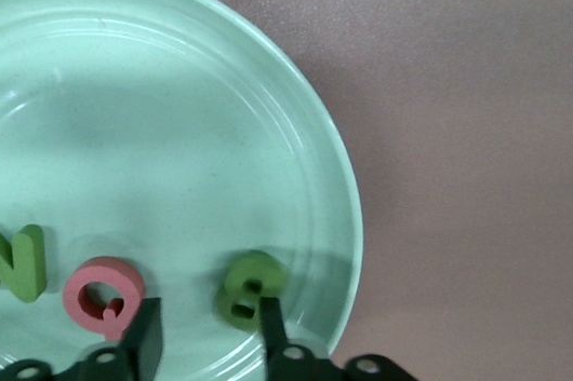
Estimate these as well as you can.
Horizontally in the image, which side of the gripper is the pink letter on? left
With the pink letter as the fixed target, is the plate at (84, 98) moved down or up in the image? down
The camera is staying still. Which way should the plate at (84, 98) move so it's centred from side to side in the photo? right
